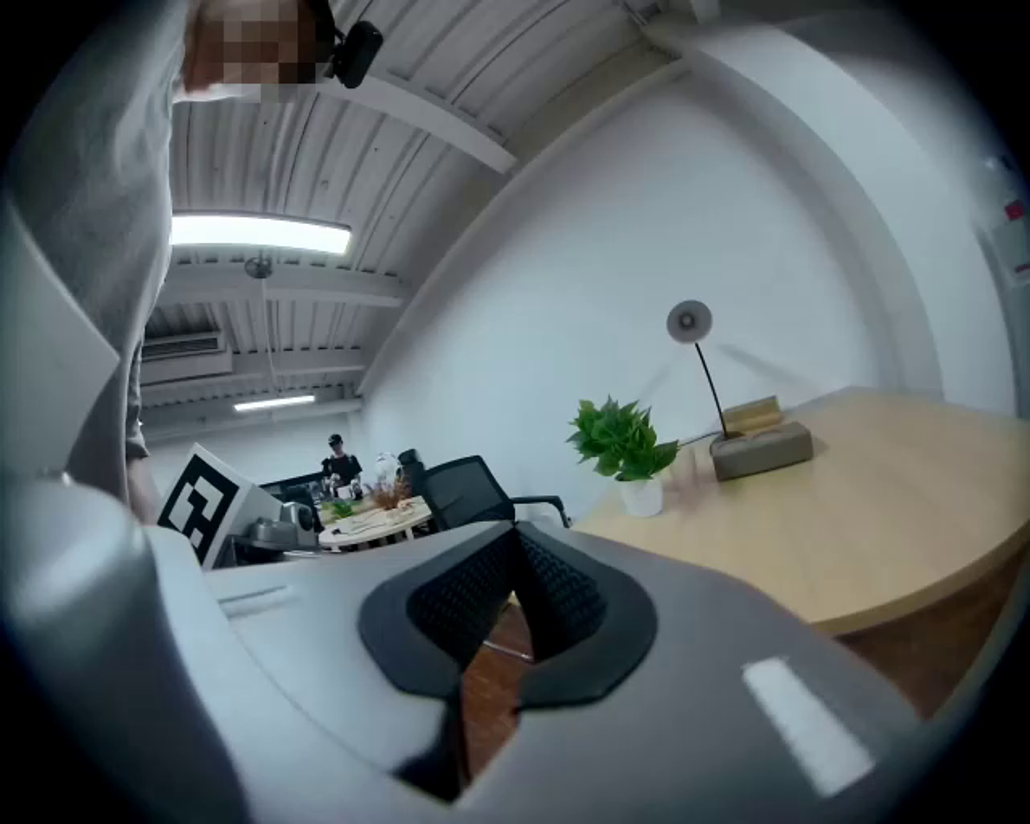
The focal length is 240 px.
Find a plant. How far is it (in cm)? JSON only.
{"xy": [613, 433], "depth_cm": 48.3}
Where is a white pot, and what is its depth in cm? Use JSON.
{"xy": [641, 496], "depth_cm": 47.1}
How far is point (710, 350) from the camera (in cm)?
85.4
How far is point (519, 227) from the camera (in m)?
1.365
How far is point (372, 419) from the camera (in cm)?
343.5
